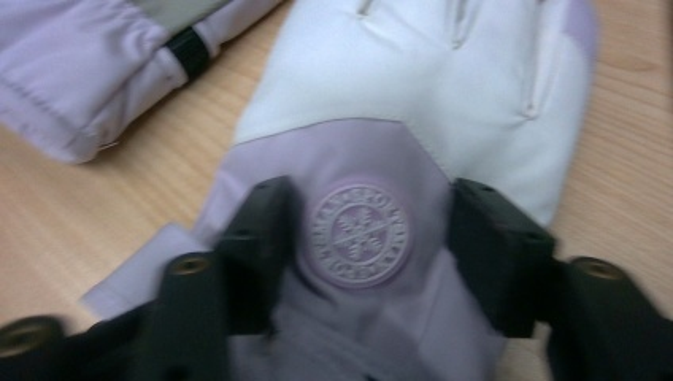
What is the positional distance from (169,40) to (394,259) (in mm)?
124

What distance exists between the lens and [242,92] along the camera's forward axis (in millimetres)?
156

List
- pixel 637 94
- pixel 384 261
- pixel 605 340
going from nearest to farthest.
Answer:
pixel 605 340 → pixel 384 261 → pixel 637 94

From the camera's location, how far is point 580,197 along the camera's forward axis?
122 millimetres

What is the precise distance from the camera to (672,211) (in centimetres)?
11.8

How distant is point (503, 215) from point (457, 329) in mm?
32

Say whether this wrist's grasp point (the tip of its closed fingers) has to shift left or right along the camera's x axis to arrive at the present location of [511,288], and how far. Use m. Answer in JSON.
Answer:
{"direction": "right", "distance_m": 0.026}

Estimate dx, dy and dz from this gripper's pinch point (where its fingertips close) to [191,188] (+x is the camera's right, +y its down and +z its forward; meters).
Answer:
(-0.066, -0.007, 0.024)

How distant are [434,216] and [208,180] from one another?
0.089m

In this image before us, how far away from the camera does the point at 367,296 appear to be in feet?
0.293

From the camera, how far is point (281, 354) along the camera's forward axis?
8.2 cm

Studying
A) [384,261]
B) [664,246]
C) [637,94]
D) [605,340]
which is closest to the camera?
[605,340]

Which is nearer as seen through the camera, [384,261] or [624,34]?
[384,261]

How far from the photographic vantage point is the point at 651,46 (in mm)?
150

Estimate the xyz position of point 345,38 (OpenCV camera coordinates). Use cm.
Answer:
(0.3, -4.5, 10.1)

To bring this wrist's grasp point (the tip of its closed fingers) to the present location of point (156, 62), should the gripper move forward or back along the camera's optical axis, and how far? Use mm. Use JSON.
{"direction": "forward", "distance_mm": 25}

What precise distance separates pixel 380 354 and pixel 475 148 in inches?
2.46

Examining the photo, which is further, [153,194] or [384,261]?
[153,194]

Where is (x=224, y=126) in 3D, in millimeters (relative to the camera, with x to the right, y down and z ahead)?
(-48, -28, 148)

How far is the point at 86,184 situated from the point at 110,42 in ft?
0.189

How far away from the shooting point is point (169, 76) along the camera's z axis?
0.469 ft

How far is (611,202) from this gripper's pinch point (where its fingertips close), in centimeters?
8.9

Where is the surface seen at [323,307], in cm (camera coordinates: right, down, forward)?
(-0.3, 3.0, 8.8)

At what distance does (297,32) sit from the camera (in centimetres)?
10.6

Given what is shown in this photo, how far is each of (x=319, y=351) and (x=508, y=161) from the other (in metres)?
0.075

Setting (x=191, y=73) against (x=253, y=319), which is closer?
(x=253, y=319)

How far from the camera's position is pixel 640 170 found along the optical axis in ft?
0.410
